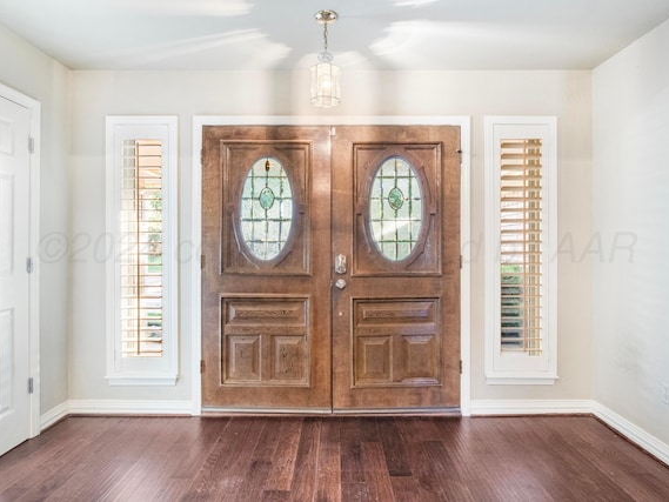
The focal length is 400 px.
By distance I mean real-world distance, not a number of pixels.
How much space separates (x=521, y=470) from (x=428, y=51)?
2.67m

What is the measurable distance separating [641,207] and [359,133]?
1.94m

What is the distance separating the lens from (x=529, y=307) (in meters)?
3.00

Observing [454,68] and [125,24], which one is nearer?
[125,24]

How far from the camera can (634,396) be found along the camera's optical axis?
264 cm

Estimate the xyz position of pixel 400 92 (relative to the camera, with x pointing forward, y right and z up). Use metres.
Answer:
(3.01, 0.50, 1.19)

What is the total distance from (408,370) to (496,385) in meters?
0.67

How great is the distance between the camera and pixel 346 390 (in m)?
2.97

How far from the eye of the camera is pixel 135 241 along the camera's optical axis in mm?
3013

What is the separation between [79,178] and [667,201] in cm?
398

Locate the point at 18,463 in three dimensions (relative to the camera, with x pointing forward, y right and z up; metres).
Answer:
(2.36, -1.85, -1.25)

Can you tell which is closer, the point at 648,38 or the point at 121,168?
the point at 648,38

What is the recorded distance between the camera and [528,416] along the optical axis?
298 cm

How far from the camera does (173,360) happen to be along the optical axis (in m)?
3.00

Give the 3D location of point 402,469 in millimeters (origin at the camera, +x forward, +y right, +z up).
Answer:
(2268, 386, -1238)

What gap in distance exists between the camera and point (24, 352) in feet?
8.55

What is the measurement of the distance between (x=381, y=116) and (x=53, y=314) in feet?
9.12

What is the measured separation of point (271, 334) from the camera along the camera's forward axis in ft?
9.84

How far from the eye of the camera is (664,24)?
238cm

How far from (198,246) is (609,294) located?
3.02 metres
